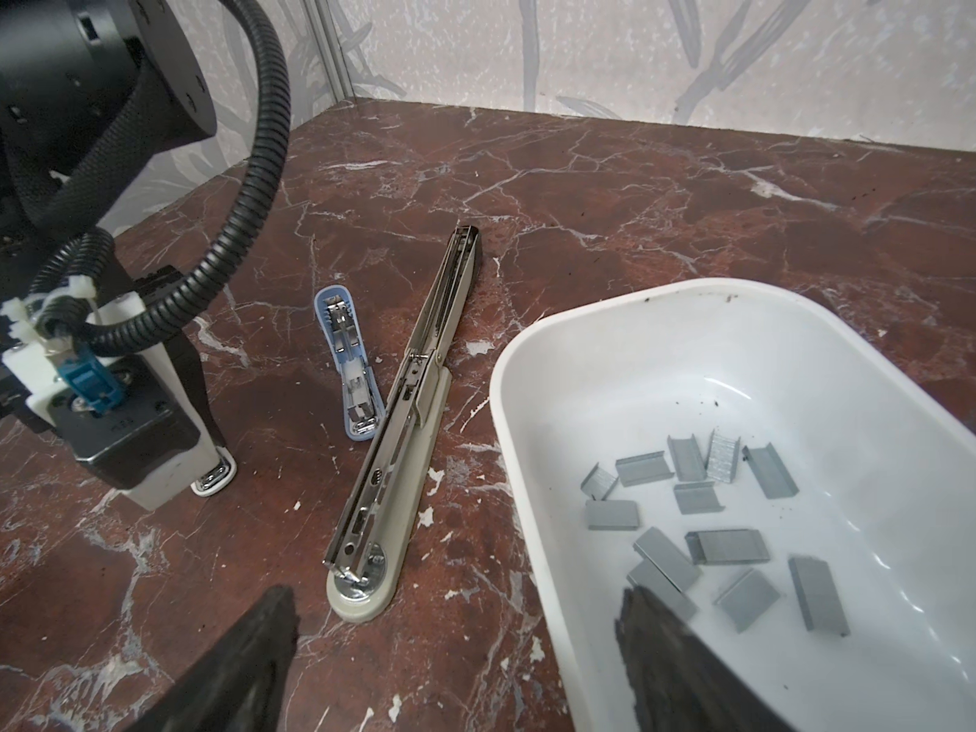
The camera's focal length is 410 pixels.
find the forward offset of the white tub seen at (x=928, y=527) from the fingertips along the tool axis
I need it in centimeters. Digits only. 5.5
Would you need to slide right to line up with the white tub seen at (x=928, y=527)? Yes
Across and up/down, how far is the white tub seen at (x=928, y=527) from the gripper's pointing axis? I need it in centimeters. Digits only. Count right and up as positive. (19.0, -3.8)
